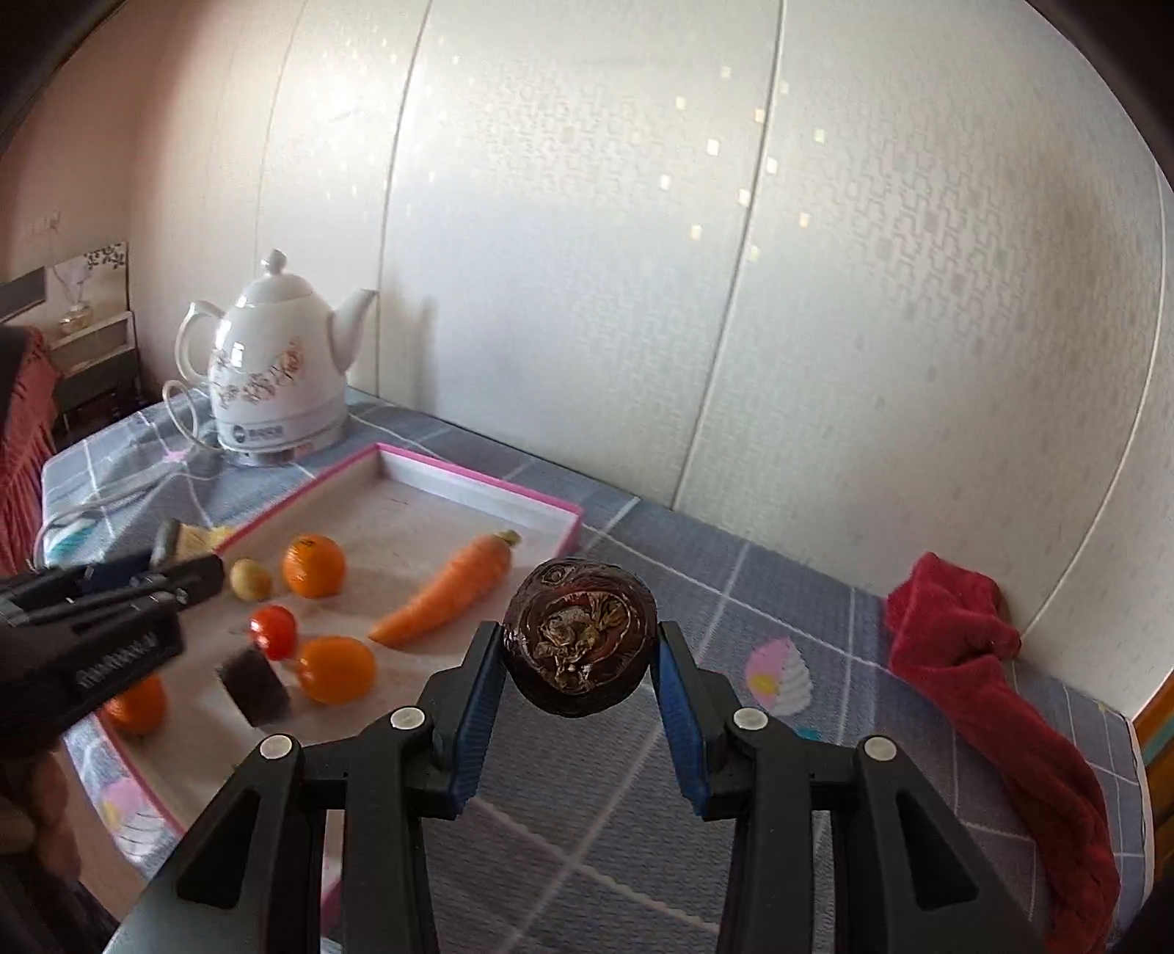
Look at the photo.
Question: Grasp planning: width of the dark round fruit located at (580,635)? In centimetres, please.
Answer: 3.9cm

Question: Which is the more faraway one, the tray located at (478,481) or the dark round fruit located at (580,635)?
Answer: The tray

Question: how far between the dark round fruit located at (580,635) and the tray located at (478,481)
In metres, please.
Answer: 0.242m

